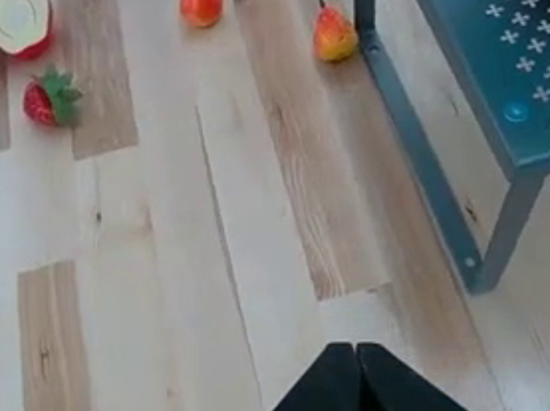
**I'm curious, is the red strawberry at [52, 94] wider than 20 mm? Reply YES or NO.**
YES

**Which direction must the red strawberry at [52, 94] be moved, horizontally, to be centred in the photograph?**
right

